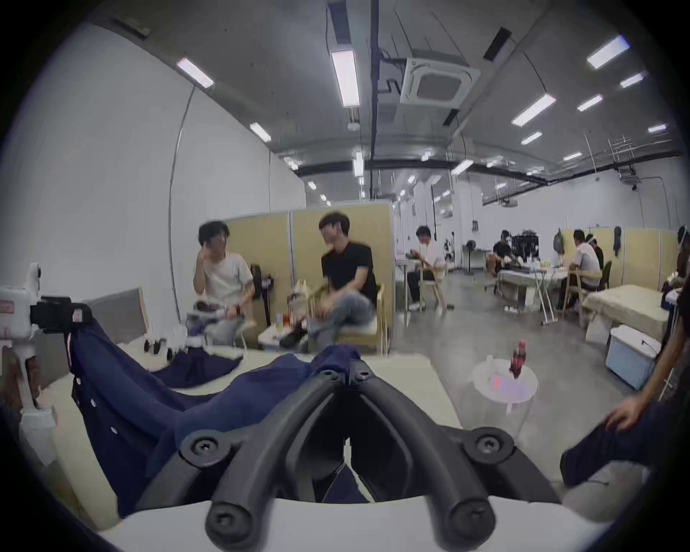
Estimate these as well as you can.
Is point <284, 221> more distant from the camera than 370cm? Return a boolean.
False

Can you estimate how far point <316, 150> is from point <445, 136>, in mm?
4825mm

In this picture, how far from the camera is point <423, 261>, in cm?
291.9cm

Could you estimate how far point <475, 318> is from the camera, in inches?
96.6in

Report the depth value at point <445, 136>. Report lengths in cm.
584.8cm

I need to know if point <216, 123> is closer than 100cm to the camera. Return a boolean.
False

